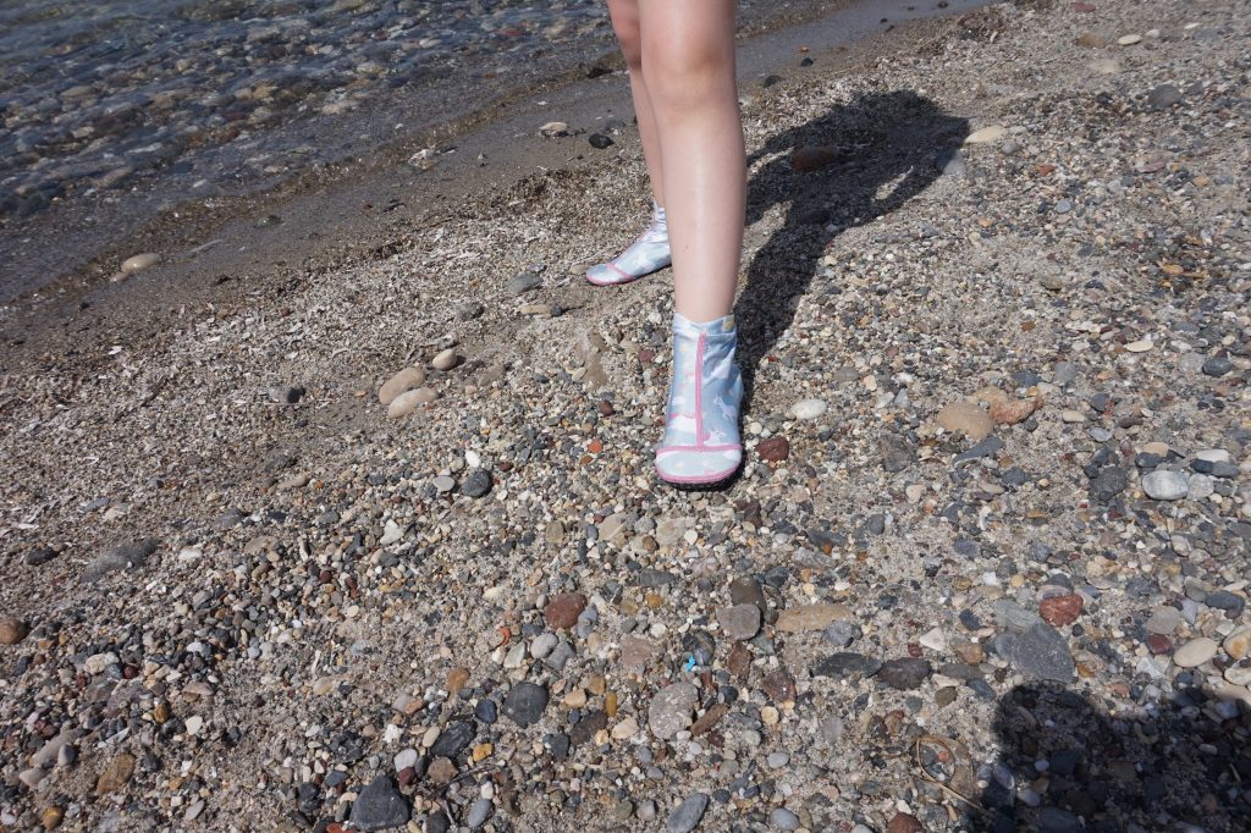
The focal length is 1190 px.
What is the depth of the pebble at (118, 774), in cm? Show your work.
Opposite edges: (131, 754), (99, 795)
Real size ≈ 4.5 cm
Apparent size = √((131 − 99)² + (795 − 754)²) = 52 px
Distance = focal length × real size ÷ apparent size = 1190 × 4.5 ÷ 52 = 103.0 cm
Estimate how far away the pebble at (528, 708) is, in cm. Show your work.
Opposite edges: (503, 704), (547, 704)
Real size ≈ 4.0 cm
Apparent size = 547 − 503 = 44 px
Distance = focal length × real size ÷ apparent size = 1190 × 4.0 ÷ 44 = 108.2 cm
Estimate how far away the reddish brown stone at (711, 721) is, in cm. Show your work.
Opposite edges: (691, 734), (725, 705)
Real size ≈ 3.8 cm
Apparent size = √((725 − 691)² + (734 − 705)²) = 45 px
Distance = focal length × real size ÷ apparent size = 1190 × 3.8 ÷ 45 = 100.5 cm
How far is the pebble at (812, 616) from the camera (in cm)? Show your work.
Opposite edges: (775, 624), (850, 611)
Real size ≈ 6.8 cm
Apparent size = √((850 − 775)² + (624 − 611)²) = 76 px
Distance = focal length × real size ÷ apparent size = 1190 × 6.8 ÷ 76 = 106.5 cm
